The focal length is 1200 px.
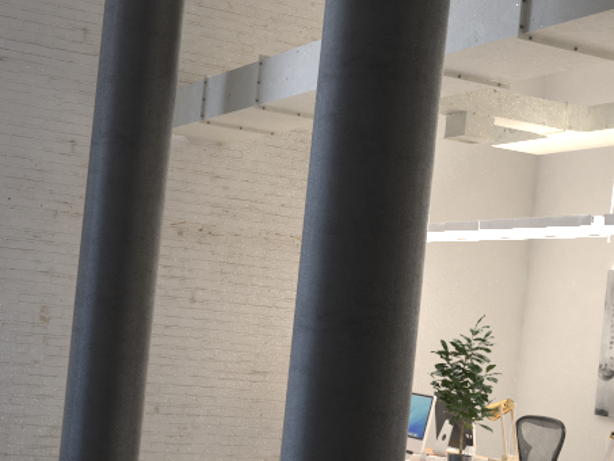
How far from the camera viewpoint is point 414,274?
500 centimetres

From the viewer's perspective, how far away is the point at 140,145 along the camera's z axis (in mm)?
7692

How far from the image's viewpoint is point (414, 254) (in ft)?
16.4

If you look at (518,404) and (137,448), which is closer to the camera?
(137,448)

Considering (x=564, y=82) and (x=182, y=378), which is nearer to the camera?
(x=182, y=378)

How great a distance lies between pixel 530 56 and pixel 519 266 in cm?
529

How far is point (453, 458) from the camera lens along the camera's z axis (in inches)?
306

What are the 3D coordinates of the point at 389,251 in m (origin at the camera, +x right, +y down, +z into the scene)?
(0.33, 0.09, 4.92)

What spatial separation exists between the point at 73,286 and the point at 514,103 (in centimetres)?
346

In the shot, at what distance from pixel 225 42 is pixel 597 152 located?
3279mm

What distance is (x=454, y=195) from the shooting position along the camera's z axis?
10575 millimetres

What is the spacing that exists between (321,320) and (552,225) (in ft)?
11.8

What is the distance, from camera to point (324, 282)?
16.2 ft

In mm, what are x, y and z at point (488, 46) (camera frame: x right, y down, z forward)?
(836, -846, 5701)

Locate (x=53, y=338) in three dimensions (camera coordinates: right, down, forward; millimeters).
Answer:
(-1889, 801, 8835)

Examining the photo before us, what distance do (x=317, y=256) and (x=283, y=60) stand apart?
2765 millimetres

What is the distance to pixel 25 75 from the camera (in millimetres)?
8782

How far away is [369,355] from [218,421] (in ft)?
15.7

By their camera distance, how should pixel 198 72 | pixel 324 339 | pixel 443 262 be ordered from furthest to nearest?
pixel 443 262 > pixel 198 72 > pixel 324 339

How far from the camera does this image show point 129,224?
25.1 feet

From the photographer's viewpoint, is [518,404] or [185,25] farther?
[518,404]

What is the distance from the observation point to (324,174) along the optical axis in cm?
501

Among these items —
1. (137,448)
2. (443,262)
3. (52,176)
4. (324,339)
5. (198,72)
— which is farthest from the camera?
(443,262)
